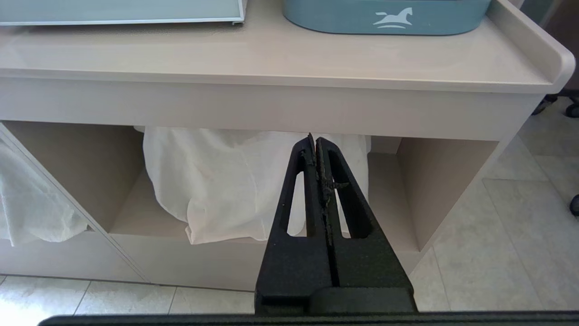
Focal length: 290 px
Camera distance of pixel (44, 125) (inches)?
Roughly 22.5 inches

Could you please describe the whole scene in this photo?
A black gripper points towards a pale counter with open compartments underneath, where white cloth or bag-like material is hanging or resting. On top of the counter are a light blue-grey item and a blue-grey container with a white horse design. The floor is covered with light tiles.

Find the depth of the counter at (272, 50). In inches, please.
Roughly 16.7 inches

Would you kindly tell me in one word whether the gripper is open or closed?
Closed

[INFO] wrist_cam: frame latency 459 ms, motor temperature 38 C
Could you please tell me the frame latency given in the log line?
459 ms

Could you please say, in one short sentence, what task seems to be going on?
The gripper may be reaching towards the white material under the counter, though the exact task isn't clear.

